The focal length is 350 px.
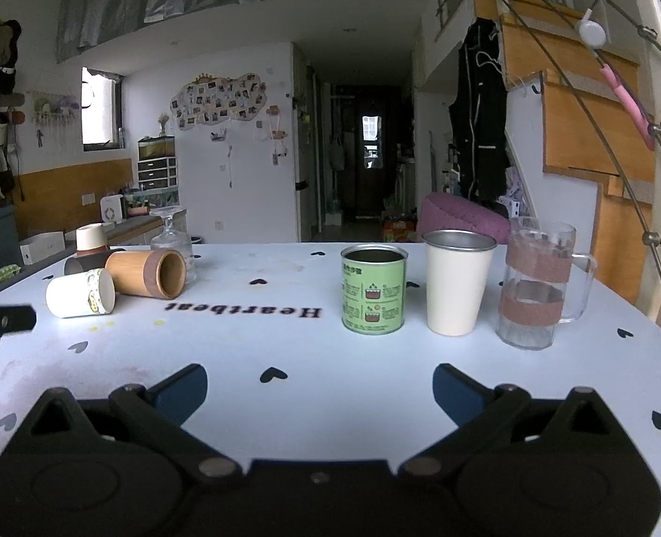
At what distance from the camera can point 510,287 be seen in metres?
0.309

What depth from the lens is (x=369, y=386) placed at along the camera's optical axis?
0.275 meters

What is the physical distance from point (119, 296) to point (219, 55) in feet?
9.253

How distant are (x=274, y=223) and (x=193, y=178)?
2.774ft

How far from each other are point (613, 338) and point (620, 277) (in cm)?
28.7

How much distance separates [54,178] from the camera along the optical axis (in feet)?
6.098

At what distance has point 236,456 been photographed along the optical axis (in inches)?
7.89

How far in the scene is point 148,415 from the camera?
0.224 feet

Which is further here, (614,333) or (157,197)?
(157,197)

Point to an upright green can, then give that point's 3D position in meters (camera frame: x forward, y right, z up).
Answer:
[374, 290], at (0.339, 0.043, -0.021)

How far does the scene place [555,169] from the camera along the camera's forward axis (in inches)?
24.21

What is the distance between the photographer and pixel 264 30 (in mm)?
2082

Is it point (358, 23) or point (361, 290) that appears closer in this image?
point (361, 290)

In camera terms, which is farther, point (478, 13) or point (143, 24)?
point (143, 24)

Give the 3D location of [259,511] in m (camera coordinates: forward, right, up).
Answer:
(0.042, -0.010, -0.036)

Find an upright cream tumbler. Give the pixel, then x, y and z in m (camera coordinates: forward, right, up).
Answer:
(456, 283), at (0.319, 0.121, -0.014)

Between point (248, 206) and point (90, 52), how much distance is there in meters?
1.879

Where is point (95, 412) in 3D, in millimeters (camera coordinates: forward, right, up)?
(70, -61, -37)

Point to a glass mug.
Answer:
(536, 283)

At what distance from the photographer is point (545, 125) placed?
625 millimetres
